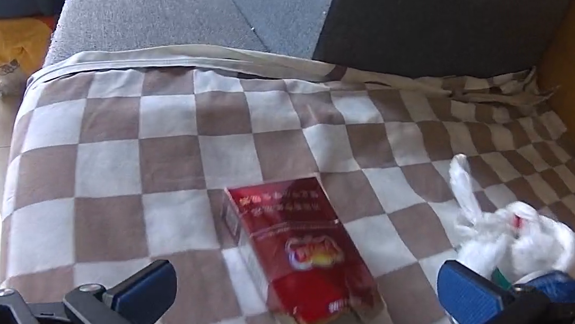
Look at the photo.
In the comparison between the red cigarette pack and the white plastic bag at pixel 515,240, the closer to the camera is the red cigarette pack.
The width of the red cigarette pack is 53 mm.
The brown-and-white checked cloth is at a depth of 212 mm.
